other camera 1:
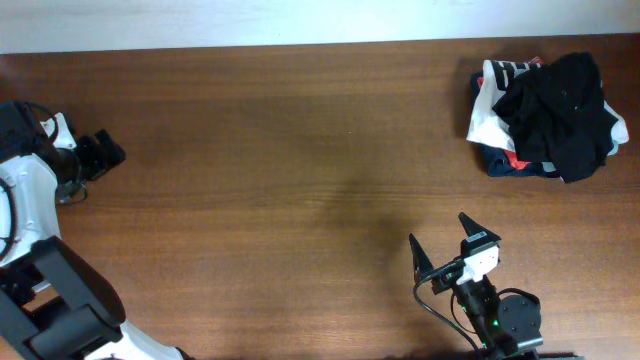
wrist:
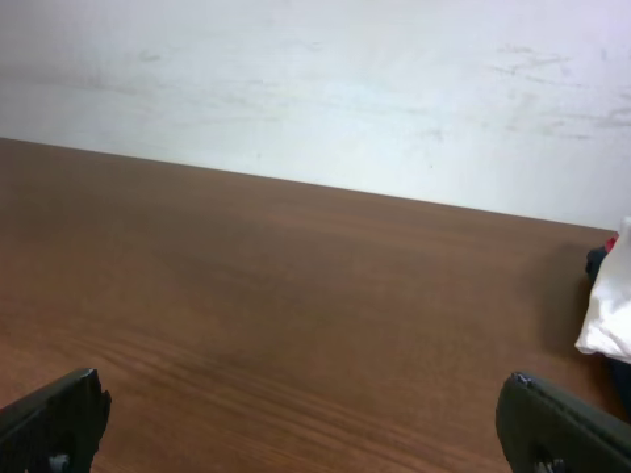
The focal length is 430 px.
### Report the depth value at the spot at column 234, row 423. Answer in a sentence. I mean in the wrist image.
The distance between the camera and the spot at column 234, row 423 comes out to 28.5 centimeters.

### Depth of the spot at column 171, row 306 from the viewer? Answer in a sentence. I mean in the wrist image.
The spot at column 171, row 306 has a depth from the camera of 39.1 centimeters.

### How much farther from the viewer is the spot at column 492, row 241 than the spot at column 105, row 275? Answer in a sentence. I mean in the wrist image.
The camera's distance to the spot at column 492, row 241 is greater than its distance to the spot at column 105, row 275 by 9.1 centimeters.

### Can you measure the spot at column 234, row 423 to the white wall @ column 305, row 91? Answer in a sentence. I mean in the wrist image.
The real-world distance between the spot at column 234, row 423 and the white wall @ column 305, row 91 is approximately 46.2 centimeters.

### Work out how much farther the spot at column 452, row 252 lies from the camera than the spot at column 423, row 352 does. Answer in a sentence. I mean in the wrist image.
The extra depth of the spot at column 452, row 252 over the spot at column 423, row 352 is 14.3 centimeters.

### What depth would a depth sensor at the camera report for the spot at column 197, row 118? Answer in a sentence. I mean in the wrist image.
The camera sees the spot at column 197, row 118 at a depth of 68.1 centimeters.

